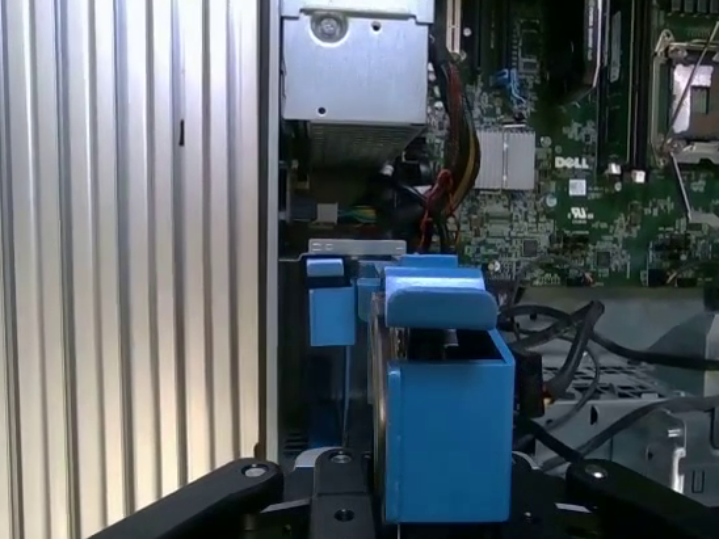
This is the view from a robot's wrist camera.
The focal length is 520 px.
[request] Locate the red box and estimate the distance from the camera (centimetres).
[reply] Not in this picture.
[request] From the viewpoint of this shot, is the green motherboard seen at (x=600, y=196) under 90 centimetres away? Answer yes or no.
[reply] Yes.
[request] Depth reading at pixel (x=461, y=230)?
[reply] Around 37.5 centimetres.
